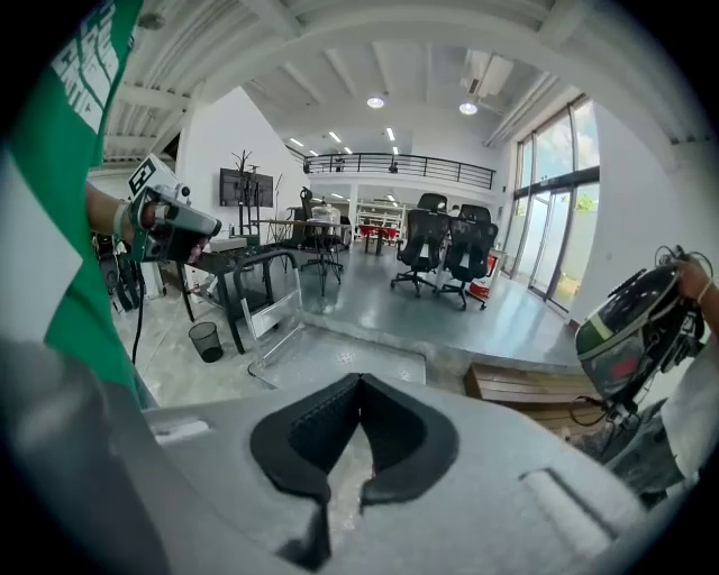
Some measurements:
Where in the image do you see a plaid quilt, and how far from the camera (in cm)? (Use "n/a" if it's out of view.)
n/a
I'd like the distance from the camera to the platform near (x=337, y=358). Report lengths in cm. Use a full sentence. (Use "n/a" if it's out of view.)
The platform near (x=337, y=358) lies at roughly 113 cm from the camera.
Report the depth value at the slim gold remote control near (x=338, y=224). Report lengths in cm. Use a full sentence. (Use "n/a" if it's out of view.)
n/a
